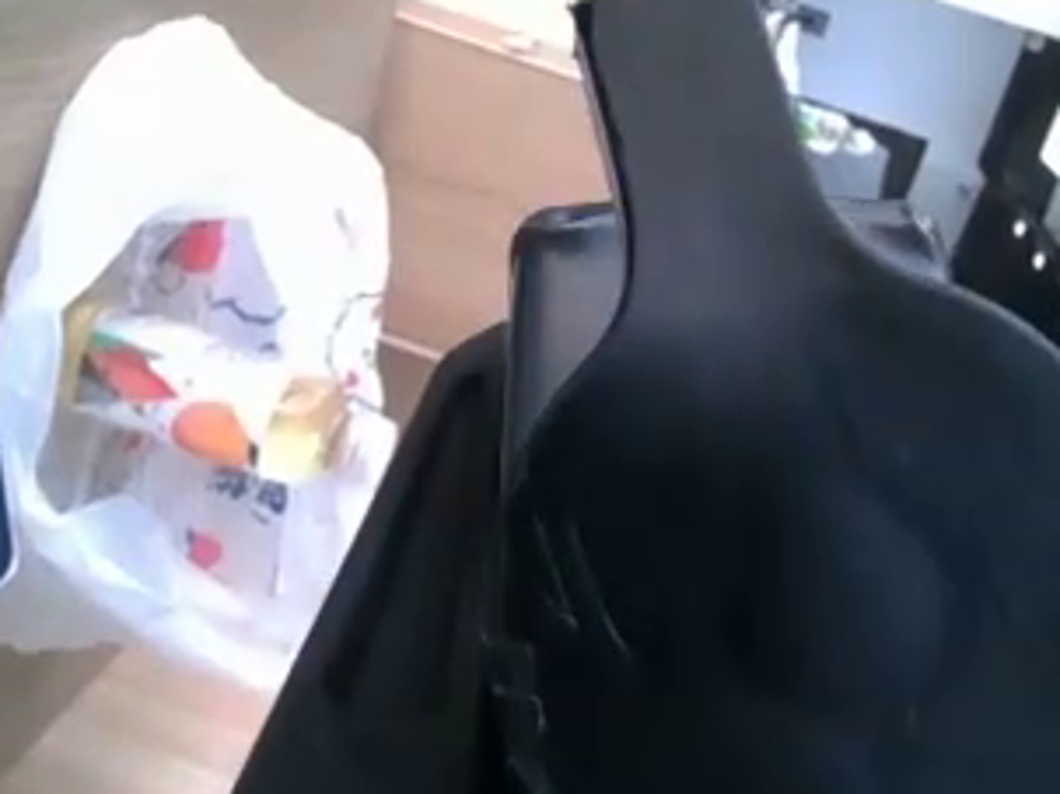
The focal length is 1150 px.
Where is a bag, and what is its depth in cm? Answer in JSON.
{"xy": [197, 274], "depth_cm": 64.0}
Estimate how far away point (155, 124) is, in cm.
49.7
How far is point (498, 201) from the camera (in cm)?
98.9
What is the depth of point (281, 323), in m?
0.625
